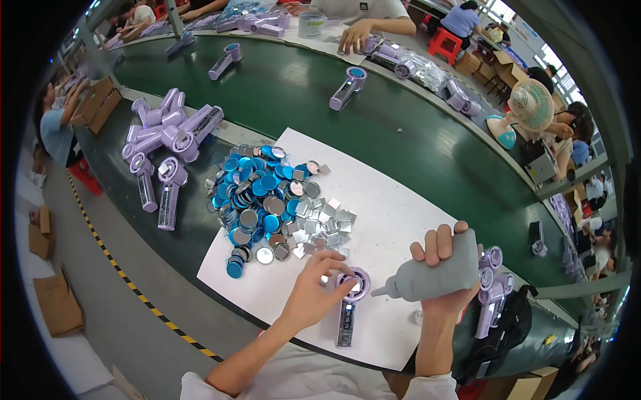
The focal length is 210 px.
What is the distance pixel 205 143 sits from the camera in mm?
396

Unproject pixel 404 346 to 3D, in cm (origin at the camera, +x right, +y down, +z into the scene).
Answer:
(16.2, 29.1, 34.1)

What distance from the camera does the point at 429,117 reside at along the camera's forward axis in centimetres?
52.5

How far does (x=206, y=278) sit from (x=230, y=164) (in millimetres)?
230

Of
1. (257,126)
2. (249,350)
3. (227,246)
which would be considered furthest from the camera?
(257,126)

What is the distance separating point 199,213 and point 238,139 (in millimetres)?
183

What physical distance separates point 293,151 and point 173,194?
27.4cm

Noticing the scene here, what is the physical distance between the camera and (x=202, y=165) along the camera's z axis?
1.292ft

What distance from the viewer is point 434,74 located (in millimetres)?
543

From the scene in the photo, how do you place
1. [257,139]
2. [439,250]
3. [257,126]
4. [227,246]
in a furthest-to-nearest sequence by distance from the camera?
[257,126], [257,139], [227,246], [439,250]

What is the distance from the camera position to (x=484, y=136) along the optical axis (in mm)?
536

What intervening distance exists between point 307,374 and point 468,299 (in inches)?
14.27

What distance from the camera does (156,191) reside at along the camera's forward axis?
0.36 meters

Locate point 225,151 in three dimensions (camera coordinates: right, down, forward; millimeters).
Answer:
(-227, -128, 399)

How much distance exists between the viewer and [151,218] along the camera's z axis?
0.35 metres

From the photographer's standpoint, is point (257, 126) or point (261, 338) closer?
point (261, 338)

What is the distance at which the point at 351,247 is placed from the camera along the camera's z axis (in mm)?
386

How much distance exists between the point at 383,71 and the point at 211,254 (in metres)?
0.71

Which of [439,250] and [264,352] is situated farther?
[264,352]

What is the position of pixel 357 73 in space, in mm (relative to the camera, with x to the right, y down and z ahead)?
(79, -364, 458)

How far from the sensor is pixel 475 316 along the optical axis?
14.59 inches

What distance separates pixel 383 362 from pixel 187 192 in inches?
21.82
